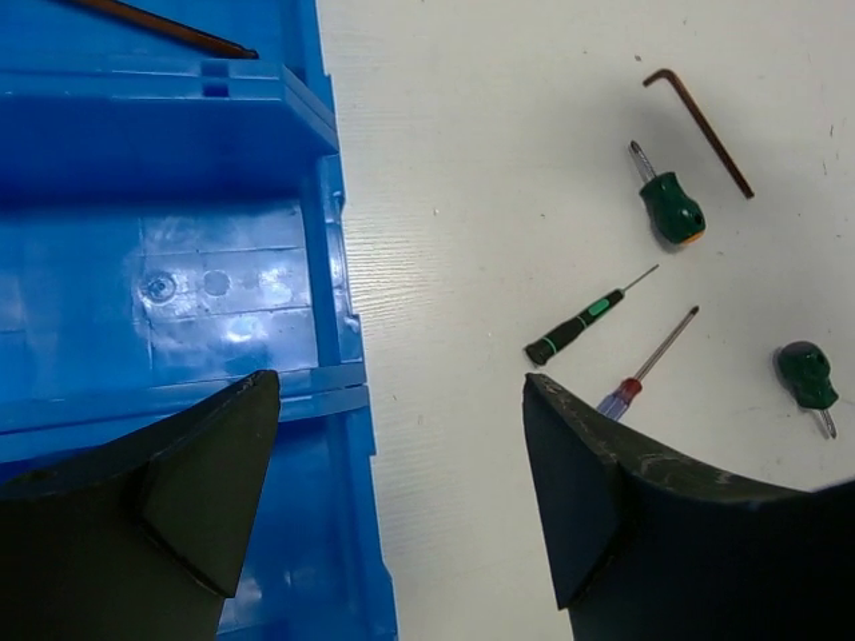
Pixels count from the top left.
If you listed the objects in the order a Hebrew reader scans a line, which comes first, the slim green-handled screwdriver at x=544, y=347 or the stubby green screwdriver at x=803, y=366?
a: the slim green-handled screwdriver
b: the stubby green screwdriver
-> b
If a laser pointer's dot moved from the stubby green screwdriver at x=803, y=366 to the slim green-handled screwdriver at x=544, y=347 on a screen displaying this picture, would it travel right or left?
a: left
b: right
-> a
